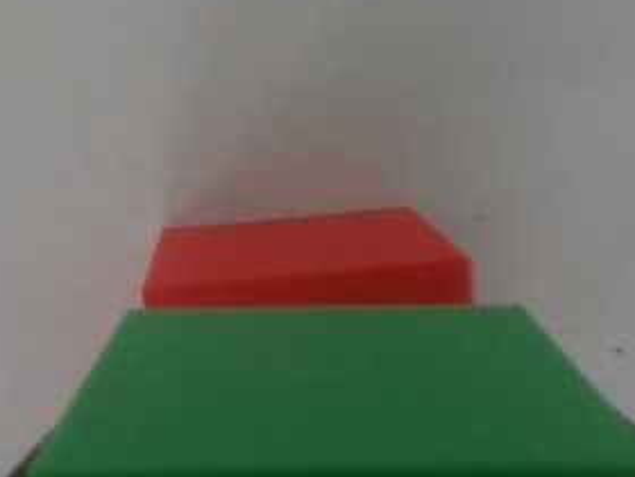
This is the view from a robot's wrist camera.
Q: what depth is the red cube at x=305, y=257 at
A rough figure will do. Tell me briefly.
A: It's about 17 cm away.
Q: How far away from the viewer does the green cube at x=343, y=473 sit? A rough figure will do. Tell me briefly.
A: About 9 cm.
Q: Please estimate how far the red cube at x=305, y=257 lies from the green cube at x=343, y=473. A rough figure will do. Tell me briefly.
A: They're about 8 cm apart.
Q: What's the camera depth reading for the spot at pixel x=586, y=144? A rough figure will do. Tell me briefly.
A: 20 cm or so.
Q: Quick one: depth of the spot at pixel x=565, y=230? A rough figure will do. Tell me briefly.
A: The depth is 20 cm.
